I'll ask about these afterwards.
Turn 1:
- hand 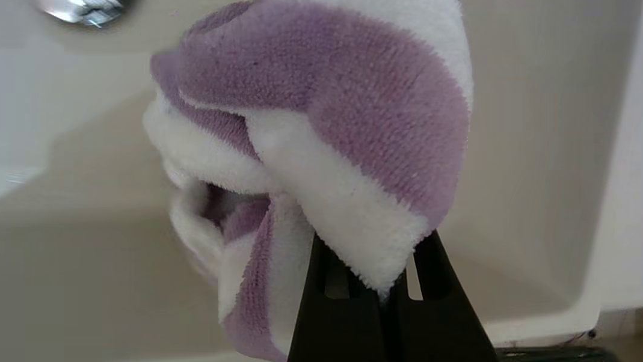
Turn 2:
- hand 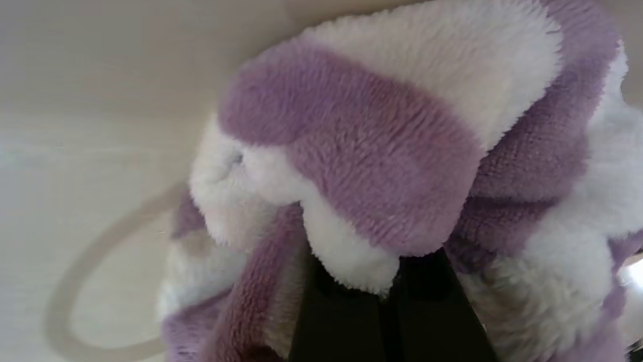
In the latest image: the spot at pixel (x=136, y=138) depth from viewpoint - 14.8 cm.
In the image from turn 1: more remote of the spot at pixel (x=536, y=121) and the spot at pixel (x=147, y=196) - The spot at pixel (x=147, y=196).
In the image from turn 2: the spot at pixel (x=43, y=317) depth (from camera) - 15.5 cm.
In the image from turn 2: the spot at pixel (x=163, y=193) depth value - 15.1 cm.
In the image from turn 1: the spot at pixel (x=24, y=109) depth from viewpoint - 27.4 cm.
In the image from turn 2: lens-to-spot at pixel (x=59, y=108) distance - 14.4 cm.
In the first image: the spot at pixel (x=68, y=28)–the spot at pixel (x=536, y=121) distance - 31.5 cm.
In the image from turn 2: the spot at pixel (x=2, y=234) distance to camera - 14.9 cm.
